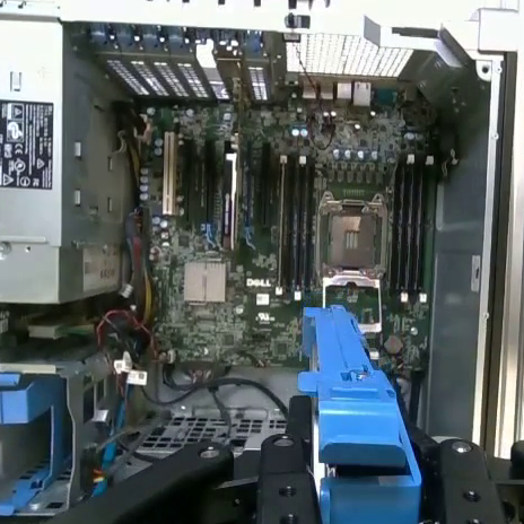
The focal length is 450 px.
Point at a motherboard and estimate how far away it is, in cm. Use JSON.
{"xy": [287, 208], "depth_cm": 49.2}
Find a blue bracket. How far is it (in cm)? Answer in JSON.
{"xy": [363, 429], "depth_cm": 11.3}
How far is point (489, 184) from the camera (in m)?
0.36
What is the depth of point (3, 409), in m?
0.35
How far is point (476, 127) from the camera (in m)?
0.39
